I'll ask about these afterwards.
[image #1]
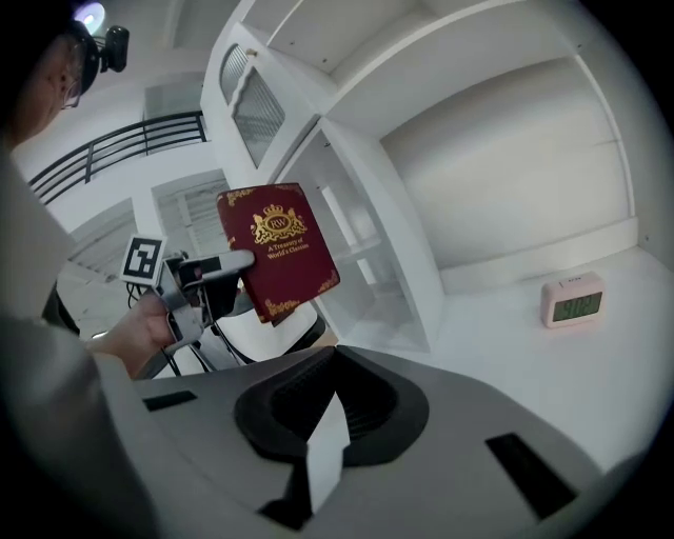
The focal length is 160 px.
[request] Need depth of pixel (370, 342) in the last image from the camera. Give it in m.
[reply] 0.426
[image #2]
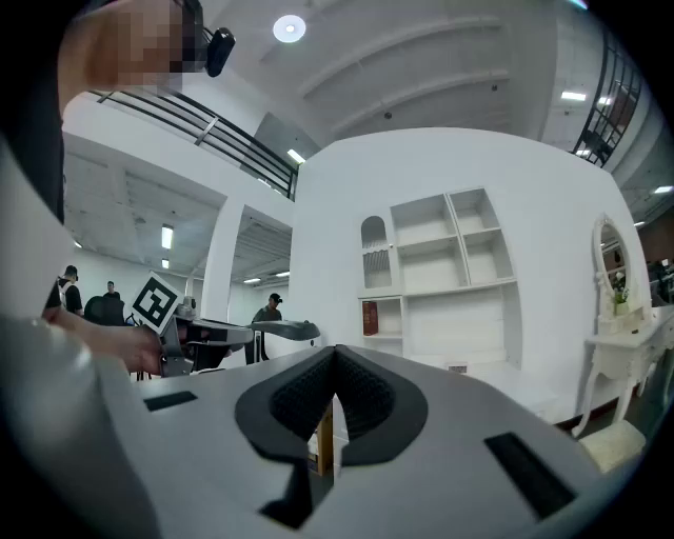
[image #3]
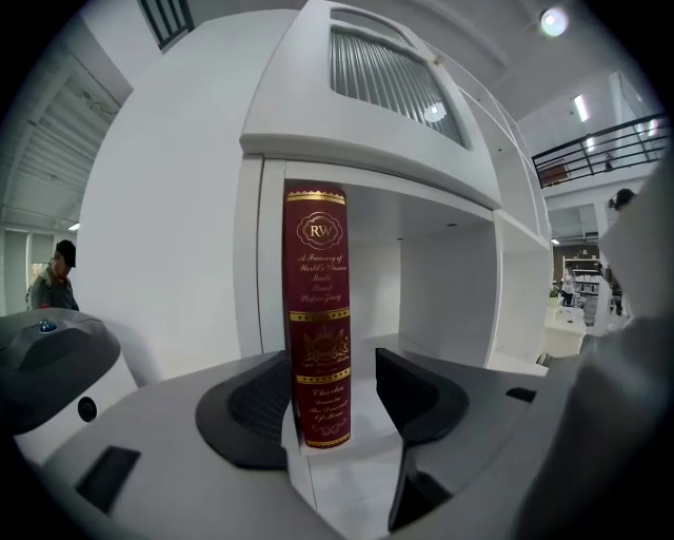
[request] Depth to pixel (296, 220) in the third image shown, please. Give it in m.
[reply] 0.097
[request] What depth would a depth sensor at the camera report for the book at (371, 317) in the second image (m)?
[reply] 1.024
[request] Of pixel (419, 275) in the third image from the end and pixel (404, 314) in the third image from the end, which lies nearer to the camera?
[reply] pixel (419, 275) in the third image from the end
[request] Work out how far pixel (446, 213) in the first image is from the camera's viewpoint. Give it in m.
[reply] 0.384
